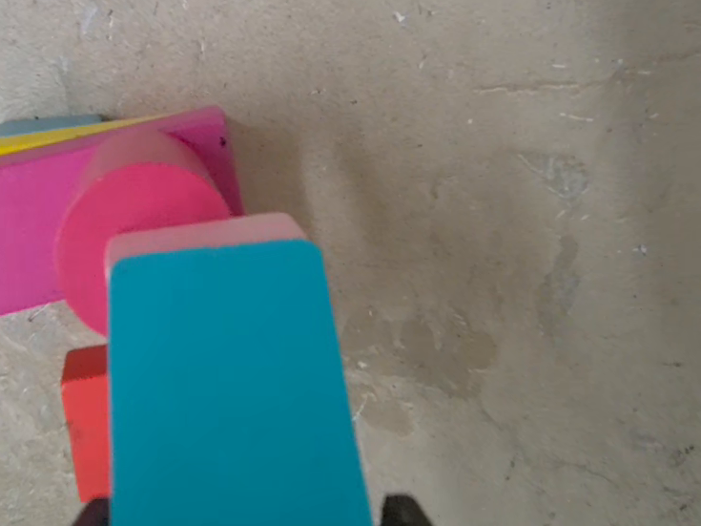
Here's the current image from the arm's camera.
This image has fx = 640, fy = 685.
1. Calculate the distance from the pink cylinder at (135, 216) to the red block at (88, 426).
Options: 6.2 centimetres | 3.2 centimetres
6.2 centimetres
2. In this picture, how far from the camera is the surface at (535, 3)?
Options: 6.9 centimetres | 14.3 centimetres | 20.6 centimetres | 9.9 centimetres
20.6 centimetres
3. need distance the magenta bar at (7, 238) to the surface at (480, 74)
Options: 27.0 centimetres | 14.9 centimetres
14.9 centimetres
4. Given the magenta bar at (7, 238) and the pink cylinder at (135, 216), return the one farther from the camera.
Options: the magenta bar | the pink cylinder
the magenta bar
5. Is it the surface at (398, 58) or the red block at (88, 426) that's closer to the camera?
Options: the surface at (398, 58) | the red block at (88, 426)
the red block at (88, 426)
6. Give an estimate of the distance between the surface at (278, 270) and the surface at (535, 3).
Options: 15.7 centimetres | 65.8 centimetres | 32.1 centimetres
15.7 centimetres
